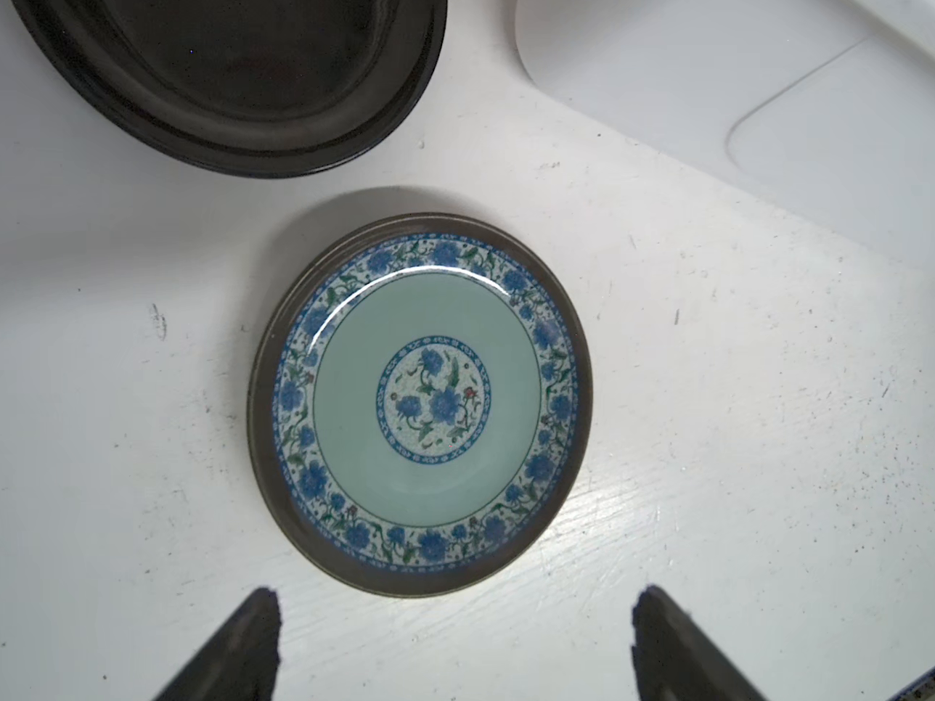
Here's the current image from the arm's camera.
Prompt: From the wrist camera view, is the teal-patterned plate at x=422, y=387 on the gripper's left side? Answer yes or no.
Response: Yes

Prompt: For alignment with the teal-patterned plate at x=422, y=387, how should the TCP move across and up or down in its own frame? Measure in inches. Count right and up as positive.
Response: (-0.5, -1.2)

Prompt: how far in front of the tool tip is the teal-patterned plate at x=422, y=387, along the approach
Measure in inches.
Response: 4.9

